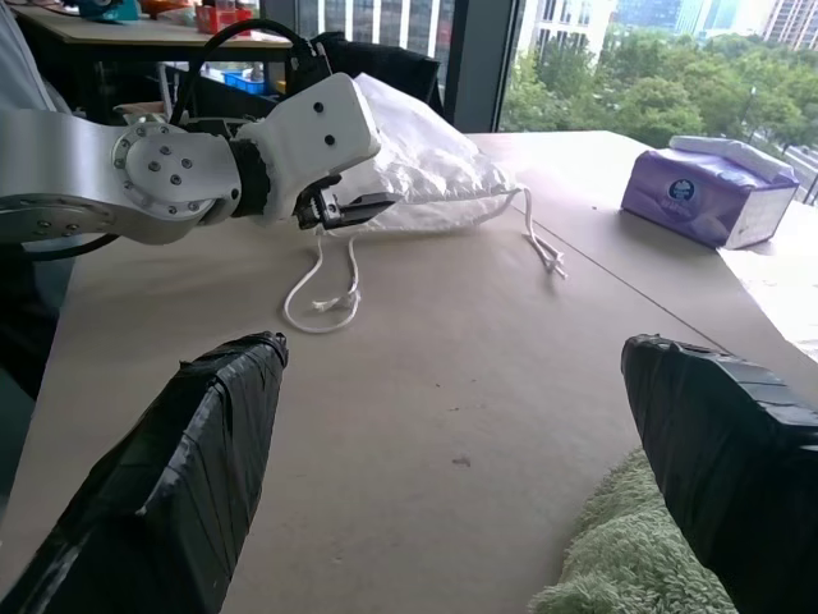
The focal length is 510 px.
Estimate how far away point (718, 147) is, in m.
0.470
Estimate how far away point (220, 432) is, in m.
0.068
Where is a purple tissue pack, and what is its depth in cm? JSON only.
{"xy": [712, 192], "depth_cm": 43.9}
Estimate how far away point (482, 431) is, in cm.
23.6
